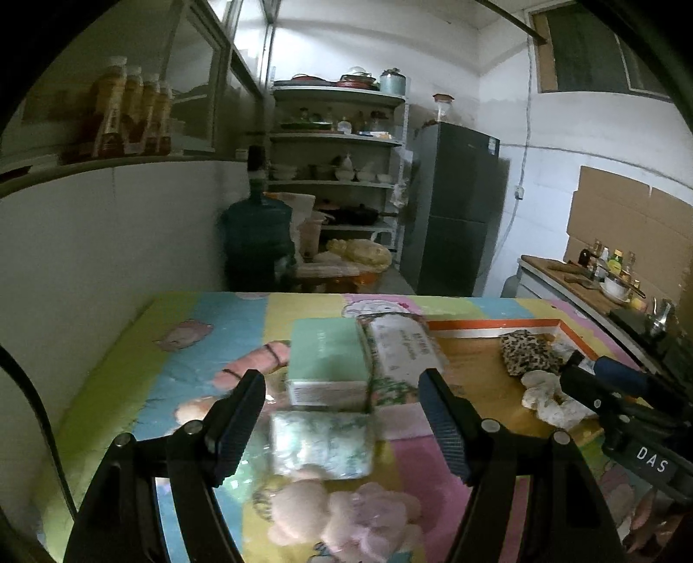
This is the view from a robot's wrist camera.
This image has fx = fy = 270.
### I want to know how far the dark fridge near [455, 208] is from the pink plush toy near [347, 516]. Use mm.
about 2041 mm

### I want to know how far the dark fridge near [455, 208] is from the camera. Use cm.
about 179.1 cm

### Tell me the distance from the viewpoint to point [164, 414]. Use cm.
about 21.0 cm

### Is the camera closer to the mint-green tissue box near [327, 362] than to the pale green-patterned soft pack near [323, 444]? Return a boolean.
false

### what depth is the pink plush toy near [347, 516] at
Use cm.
about 12.8 cm

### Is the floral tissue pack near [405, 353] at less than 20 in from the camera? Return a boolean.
true

